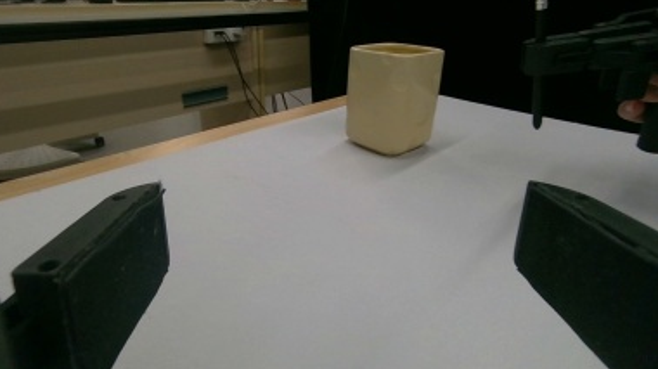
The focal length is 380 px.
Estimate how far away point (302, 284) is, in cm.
23.7
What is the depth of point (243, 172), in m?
0.384
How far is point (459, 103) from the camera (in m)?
0.610
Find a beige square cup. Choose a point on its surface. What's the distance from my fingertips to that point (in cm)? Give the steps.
Where the fingertips would meet: at (332, 199), depth ≈ 11.4 cm
Beige square cup: at (395, 70), depth ≈ 37.1 cm
Ahead = object depth - fingertip depth = 37.1 - 11.4 = 25.7 cm
Right of the fingertips ≈ 8.5 cm
Down from the fingertips ≈ -11.1 cm
Distance = sqrt(ahead^2 + right^2 + down^2) = sqrt(25.7^2 + 8.5^2 + (-11.1)^2) = 29.3 cm
